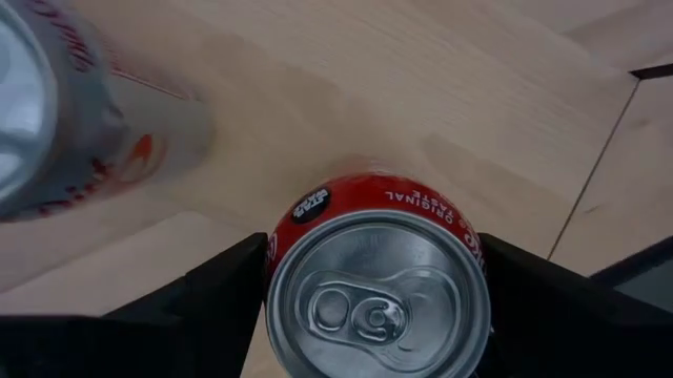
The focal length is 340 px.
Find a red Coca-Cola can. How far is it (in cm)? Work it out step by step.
Location: (380, 289)
Endpoints: (268, 275), (484, 275)
Apparent span = 484 − 268 = 216 px
True span ≈ 5.1 cm
Depth = focal length × true span ÷ apparent span = 340 × 5.1 ÷ 216 = 8.0 cm
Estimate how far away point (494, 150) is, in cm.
22.3
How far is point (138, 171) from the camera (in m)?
0.122
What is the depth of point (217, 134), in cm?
19.5
